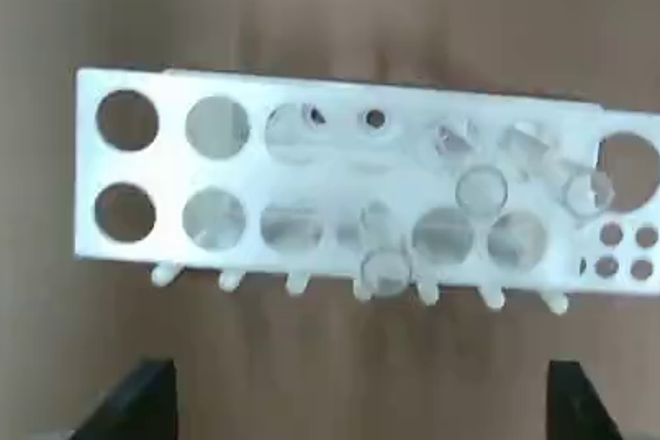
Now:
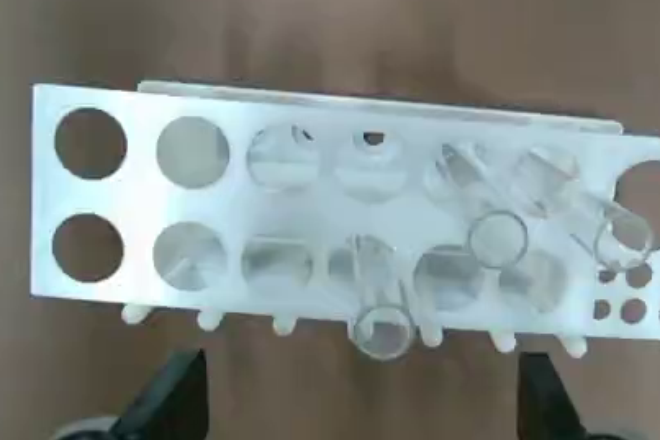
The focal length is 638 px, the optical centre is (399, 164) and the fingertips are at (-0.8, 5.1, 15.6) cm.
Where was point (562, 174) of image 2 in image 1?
[543, 145]
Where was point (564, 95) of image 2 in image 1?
[549, 81]
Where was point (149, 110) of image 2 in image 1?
[179, 91]
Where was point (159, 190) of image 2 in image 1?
[188, 161]
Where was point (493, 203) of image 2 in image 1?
[478, 163]
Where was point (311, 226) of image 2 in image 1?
[321, 194]
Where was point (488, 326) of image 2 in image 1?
[478, 281]
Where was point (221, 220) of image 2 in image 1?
[242, 187]
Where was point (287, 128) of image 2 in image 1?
[299, 107]
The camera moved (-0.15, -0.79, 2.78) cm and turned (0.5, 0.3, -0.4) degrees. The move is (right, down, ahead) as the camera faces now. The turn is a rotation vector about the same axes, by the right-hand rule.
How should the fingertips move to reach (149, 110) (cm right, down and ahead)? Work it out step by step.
Match in image 1: (179, 91)
Lens distortion: small
With the camera's turn undone = (179, 91) rotated by (-0.5, -0.3, 0.4) degrees = (176, 95)
Disparity in x = 176 − 149 = 27 px
Pixels from centre = 176 − 399 = -223 px
Depth = (focal length × move right − pixels from centre × move ahead) ÷ disparity = (638 × (-0.15) − (-223) × 2.78) ÷ 27 = (-95.7 − (-619.94)) ÷ 27 = 524.24 ÷ 27 = 19.4 cm
Right of the camera = (x − centre x) × depth ÷ focal length = (149 − 399) × 19.4 ÷ 638 = -7.6 cm
Down from the camera = (y − centre y) × depth ÷ focal length = (110 − 164) × 19.4 ÷ 638 = -1.6 cm
From the fingertips = (right, down, depth) − fingertips = (-7.6, -1.6, 19.4) − (-0.8, 5.1, 15.6) = (-6.8, -6.7, 3.8) cm
Would the fingertips close on that exact spot? no
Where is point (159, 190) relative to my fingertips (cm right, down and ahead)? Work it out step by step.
Match in image 1: (188, 161)
Lens distortion: small
With the camera's turn undone = (188, 161) rotated by (-0.5, -0.3, 0.4) degrees = (184, 165)
Disparity in x = 184 − 159 = 25 px
Pixels from centre = 184 − 399 = -215 px
Depth = (focal length × move right − pixels from centre × move ahead) ÷ disparity = (638 × (-0.15) − (-215) × 2.78) ÷ 25 = (-95.7 − (-597.7)) ÷ 25 = 502 ÷ 25 = 20.1 cm
Right of the camera = (x − centre x) × depth ÷ focal length = (159 − 399) × 20.1 ÷ 638 = -7.6 cm
Down from the camera = (y − centre y) × depth ÷ focal length = (190 − 164) × 20.1 ÷ 638 = 0.8 cm
From the fingertips = (right, down, depth) − fingertips = (-7.6, 0.8, 20.1) − (-0.8, 5.1, 15.6) = (-6.8, -4.3, 4.5) cm
Would the fingertips close on that exact spot? no
